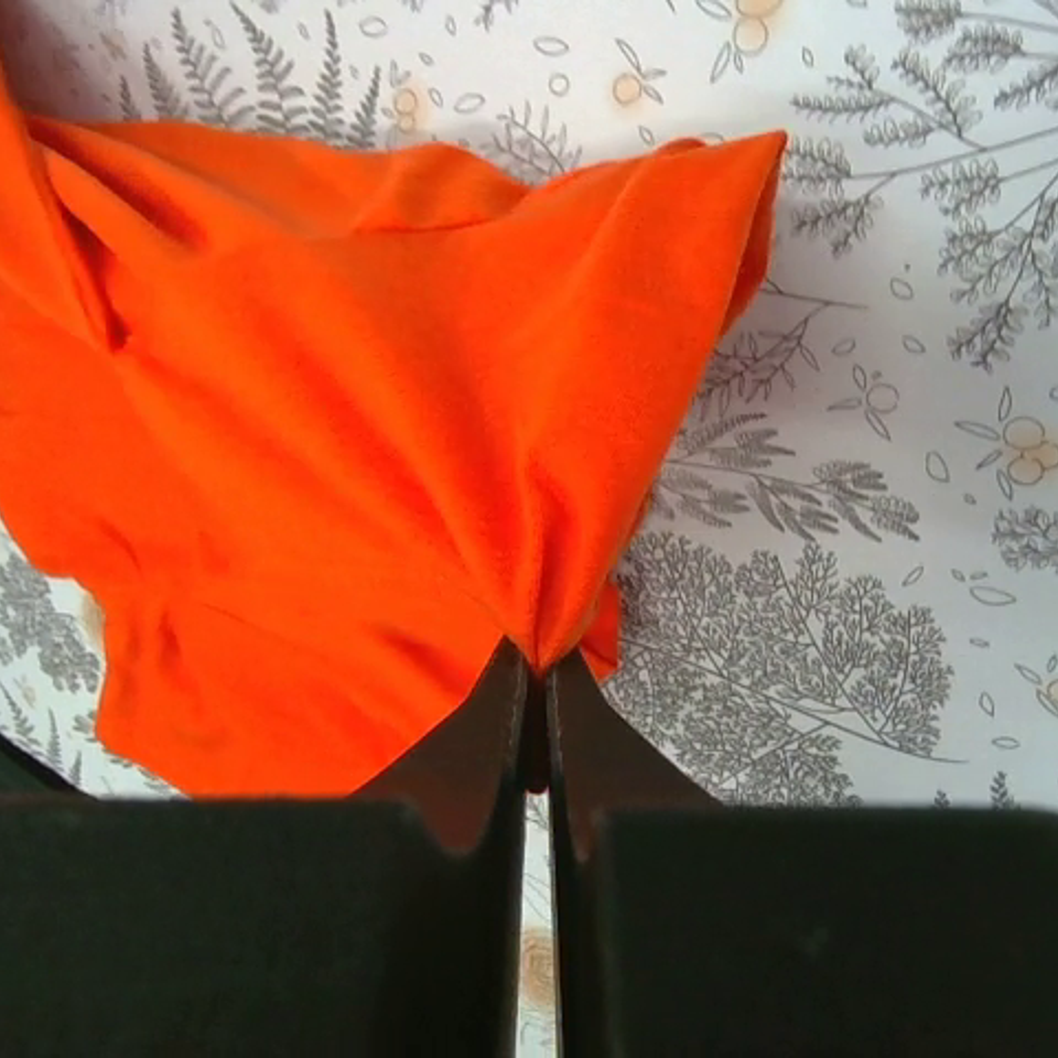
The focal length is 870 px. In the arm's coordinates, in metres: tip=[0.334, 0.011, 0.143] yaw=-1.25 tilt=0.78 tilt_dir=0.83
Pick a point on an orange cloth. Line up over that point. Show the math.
Orange cloth: pixel (333, 408)
Going straight down, the gripper lands at: (734, 516)
Error right in the image ≈ -0.072 m
Error up in the image ≈ 0.037 m
Image right, in the arm's axes = (cos(yaw), sin(yaw)) = (cos(-1.25), sin(-1.25)) = (0.315, -0.949)
Image up, in the arm's axes = (-sin(yaw), cos(yaw)) = (0.949, 0.315)
Move = error right × image right + error up × image up = -0.072 × (0.315, -0.949) + 0.037 × (0.949, 0.315) = (0.012, 0.080) m
New position = tip + move = (0.334, 0.011) + (0.012, 0.080) = (0.346, 0.091) m
Distance to move = √(0.012² + 0.080²) = 0.081 m
Lined up already (within 0.02 m)? 0.081 ≥ 0.02, so no
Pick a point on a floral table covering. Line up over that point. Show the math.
Floral table covering: pixel (935, 567)
Going straight down, the gripper lands at: (734, 516)
Error right in the image ≈ 0.059 m
Error up in the image ≈ -0.010 m
Image right, in the arm's axes = (cos(yaw), sin(yaw)) = (cos(-1.25), sin(-1.25)) = (0.315, -0.949)
Image up, in the arm's axes = (-sin(yaw), cos(yaw)) = (0.949, 0.315)
Move = error right × image right + error up × image up = 0.059 × (0.315, -0.949) + (-0.010) × (0.949, 0.315) = (0.009, -0.059) m
New position = tip + move = (0.334, 0.011) + (0.009, -0.059) = (0.343, -0.048) m
Distance to move = √(0.009² + (-0.059)²) = 0.060 m
Lined up already (within 0.02 m)? 0.060 ≥ 0.02, so no
